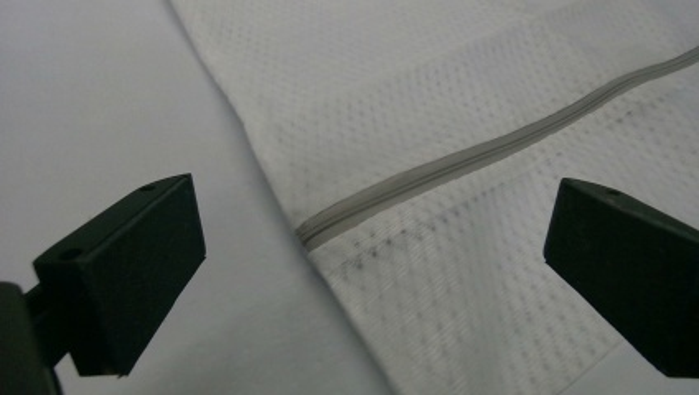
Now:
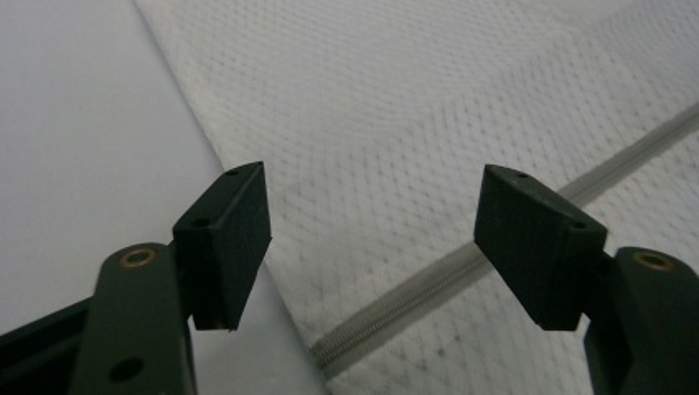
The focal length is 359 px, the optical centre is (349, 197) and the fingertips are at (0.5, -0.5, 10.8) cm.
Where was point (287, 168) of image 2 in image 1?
[284, 107]
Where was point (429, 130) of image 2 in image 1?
[404, 85]
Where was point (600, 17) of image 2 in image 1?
[553, 8]
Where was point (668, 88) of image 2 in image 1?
[603, 62]
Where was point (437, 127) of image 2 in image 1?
[411, 83]
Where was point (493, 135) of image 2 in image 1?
[458, 91]
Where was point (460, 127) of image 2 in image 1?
[431, 84]
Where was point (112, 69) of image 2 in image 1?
[134, 29]
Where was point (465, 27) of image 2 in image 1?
[440, 13]
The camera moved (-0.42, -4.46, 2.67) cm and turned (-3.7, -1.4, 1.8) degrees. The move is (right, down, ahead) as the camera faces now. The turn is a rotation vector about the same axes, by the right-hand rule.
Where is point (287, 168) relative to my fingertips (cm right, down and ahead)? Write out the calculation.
In image 1: (284, 107)
Lens distortion: small
Corrected for the turn = (284, 107) rotated by (3.7, 1.4, -1.8) degrees = (289, 84)
Shift in y = 84 - 168 = -84 px
Pixels from centre = 84 - 197 = -113 px
Depth = (focal length * move down - pixels from centre * move ahead) / shift = (359 * (-4.46) - (-113) * 2.67) / (-84) = (-1601.14 - (-301.71)) / (-84) = -1299.43 / (-84) = 15.5 cm
Right of the camera = (x - centre x) * depth / focal length = (287 - 349) * 15.5 / 359 = -2.7 cm
Down from the camera = (y - centre y) * depth / focal length = (168 - 197) * 15.5 / 359 = -1.3 cm
Offset = (right, down, depth) - fingertips = (-2.7, -1.3, 15.5) - (0.5, -0.5, 10.8) = (-3.2, -0.8, 4.7) cm
Between the fingers? no
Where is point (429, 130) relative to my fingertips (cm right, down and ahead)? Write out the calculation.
In image 1: (404, 85)
Lens distortion: small
Corrected for the turn = (404, 85) rotated by (3.7, 1.4, -1.8) degrees = (410, 57)
Shift in y = 57 - 130 = -73 px
Pixels from centre = 57 - 197 = -140 px
Depth = (focal length * move down - pixels from centre * move ahead) / shift = (359 * (-4.46) - (-140) * 2.67) / (-73) = (-1601.14 - (-373.8)) / (-73) = -1227.34 / (-73) = 16.8 cm
Right of the camera = (x - centre x) * depth / focal length = (429 - 349) * 16.8 / 359 = 3.7 cm
Down from the camera = (y - centre y) * depth / focal length = (130 - 197) * 16.8 / 359 = -3.1 cm
Offset = (right, down, depth) - fingertips = (3.7, -3.1, 16.8) - (0.5, -0.5, 10.8) = (3.2, -2.6, 6.0) cm
Between the fingers? no
